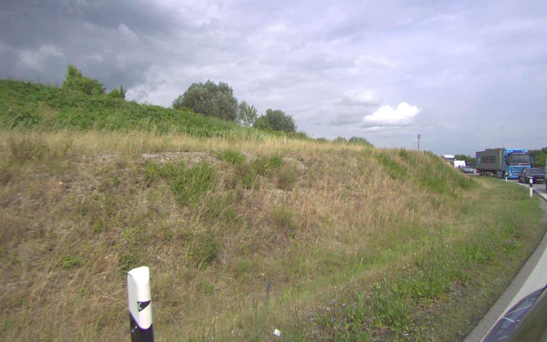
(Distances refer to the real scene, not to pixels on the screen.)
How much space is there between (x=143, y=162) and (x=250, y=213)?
2673 mm

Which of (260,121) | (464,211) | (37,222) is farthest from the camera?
(260,121)

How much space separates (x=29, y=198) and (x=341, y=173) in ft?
29.5

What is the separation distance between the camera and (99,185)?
5643 millimetres

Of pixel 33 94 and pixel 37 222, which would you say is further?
pixel 33 94

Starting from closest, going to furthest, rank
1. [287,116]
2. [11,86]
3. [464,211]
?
[464,211]
[11,86]
[287,116]

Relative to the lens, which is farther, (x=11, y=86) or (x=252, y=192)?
(x=11, y=86)

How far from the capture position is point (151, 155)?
23.8 ft

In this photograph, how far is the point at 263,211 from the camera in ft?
22.8

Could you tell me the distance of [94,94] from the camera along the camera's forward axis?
21495mm

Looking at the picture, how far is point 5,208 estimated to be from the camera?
4464 mm

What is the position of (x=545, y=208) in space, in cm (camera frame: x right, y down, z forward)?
(1062, 140, 1165)

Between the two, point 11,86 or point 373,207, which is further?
point 11,86

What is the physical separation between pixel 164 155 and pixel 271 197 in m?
2.82

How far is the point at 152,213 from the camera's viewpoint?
5.54m

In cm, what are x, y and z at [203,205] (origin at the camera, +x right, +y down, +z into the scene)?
(-145, 69, 617)

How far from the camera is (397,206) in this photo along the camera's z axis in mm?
10343

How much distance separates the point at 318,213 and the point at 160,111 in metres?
17.8

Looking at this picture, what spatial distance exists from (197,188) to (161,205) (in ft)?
3.11

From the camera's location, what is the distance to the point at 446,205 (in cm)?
1296

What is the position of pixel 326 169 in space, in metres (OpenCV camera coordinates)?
(1.86, -0.06, 10.47)

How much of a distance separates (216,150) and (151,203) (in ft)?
9.73

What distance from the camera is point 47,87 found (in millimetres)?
18411
